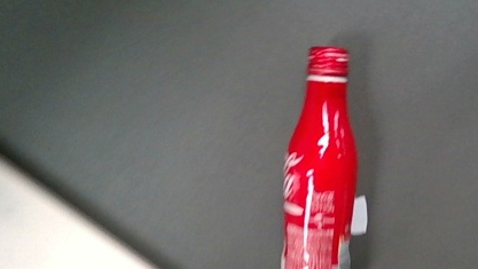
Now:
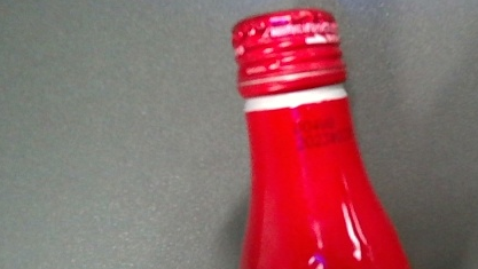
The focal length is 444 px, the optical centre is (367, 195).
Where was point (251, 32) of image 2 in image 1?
[317, 52]
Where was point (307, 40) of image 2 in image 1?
[337, 59]
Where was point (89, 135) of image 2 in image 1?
[229, 80]
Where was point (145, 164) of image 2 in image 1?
[250, 97]
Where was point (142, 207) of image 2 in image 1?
[244, 116]
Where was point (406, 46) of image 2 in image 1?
[370, 71]
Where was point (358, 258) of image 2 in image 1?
[336, 144]
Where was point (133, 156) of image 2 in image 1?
[246, 93]
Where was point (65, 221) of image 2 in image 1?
[208, 115]
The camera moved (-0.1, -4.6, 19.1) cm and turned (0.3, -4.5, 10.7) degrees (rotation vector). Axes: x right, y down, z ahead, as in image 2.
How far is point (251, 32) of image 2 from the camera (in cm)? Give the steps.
In image 1: (317, 52)
Lens distortion: small
Without the rotation = (317, 52) rotated by (-0.3, 4.5, -10.7) degrees = (327, 64)
Disparity in x = 327 - 251 = 76 px
Pixels from centre = 327 - 367 = -40 px
Depth = (focal length * move right - pixels from centre * move ahead) / disparity = (444 * (-0.1) - (-40) * 19.1) / 76 = (-44.4 - (-764)) / 76 = 719.6 / 76 = 9.5 cm
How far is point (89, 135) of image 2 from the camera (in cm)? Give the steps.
In image 1: (229, 80)
Lens distortion: small
Without the rotation = (229, 80) rotated by (-0.3, 4.5, -10.7) degrees = (248, 109)
Disparity in x = 248 - 89 = 159 px
Pixels from centre = 248 - 367 = -119 px
Depth = (focal length * move right - pixels from centre * move ahead) / disparity = (444 * (-0.1) - (-119) * 19.1) / 159 = (-44.4 - (-2272.9)) / 159 = 2228.5 / 159 = 14.0 cm
